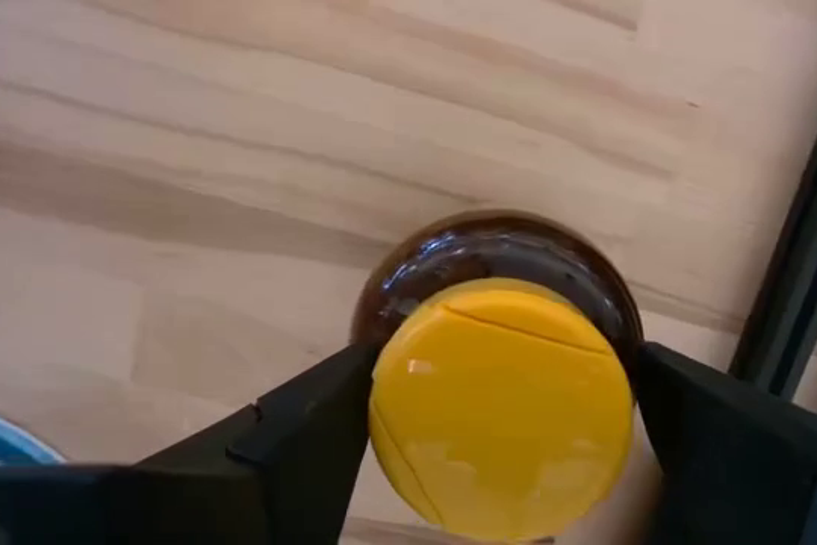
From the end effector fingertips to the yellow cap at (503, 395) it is 2.1 centimeters.
